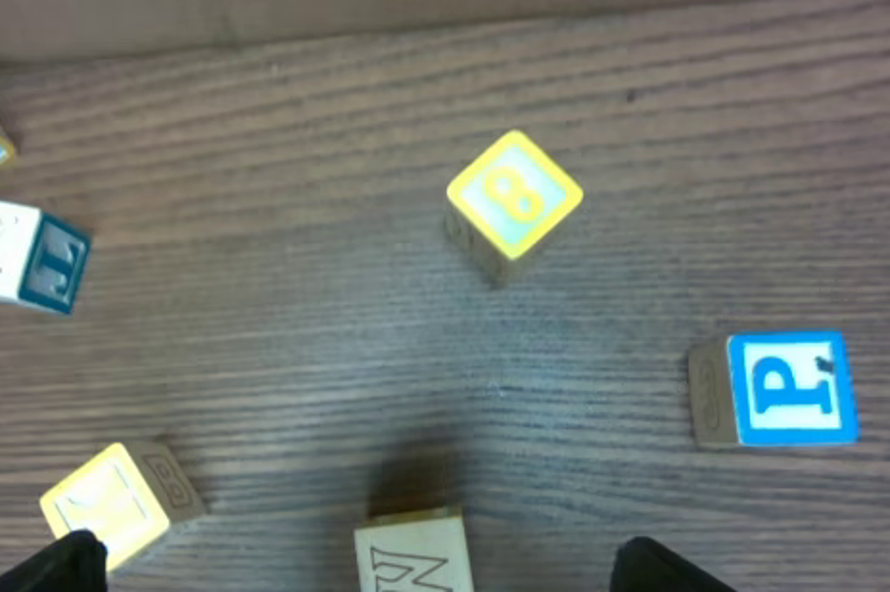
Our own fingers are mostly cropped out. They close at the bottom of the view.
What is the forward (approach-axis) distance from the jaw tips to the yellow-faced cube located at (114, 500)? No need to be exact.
Around 7 cm forward.

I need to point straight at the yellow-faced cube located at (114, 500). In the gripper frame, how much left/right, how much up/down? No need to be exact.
The gripper should go 7 cm to the left and 4 cm down.

